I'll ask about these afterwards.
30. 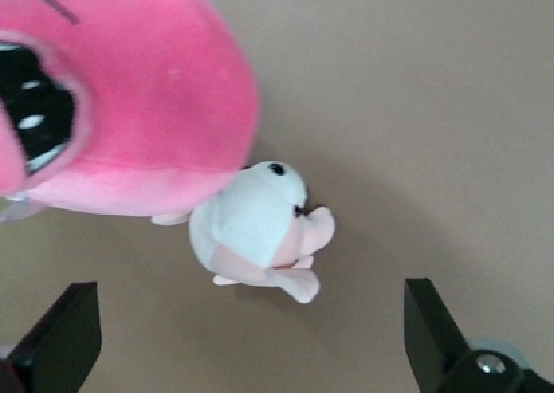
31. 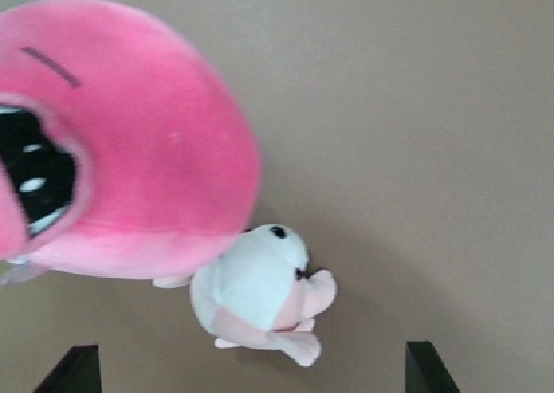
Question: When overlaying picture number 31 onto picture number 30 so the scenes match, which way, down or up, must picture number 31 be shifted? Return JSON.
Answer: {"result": "up"}

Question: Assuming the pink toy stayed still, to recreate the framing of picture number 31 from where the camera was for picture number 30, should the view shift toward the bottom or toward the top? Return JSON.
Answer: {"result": "toward the top"}

